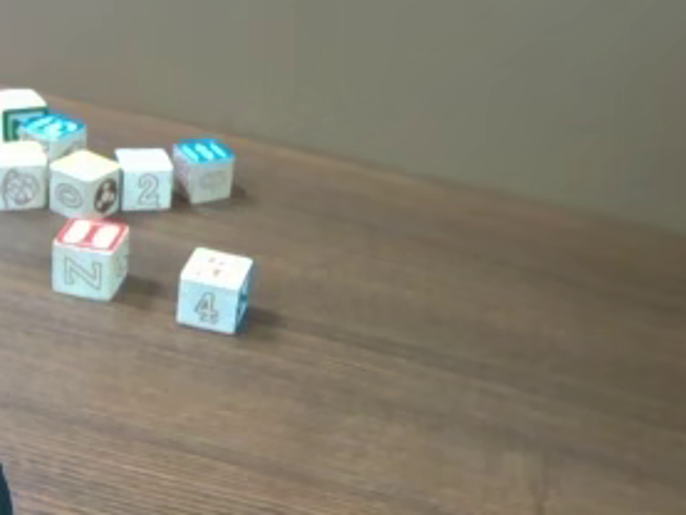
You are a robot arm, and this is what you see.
the depth at pixel (137, 90)? In m, please. No need to be exact. Digits only. Answer: 0.63
Pixel (137, 90) is how far from pixel (338, 48)? In m, please. No need to be exact. Digits only. Answer: 0.16
distance from camera to pixel (142, 251)? In m, please. No need to be exact. Digits only. Answer: 0.47
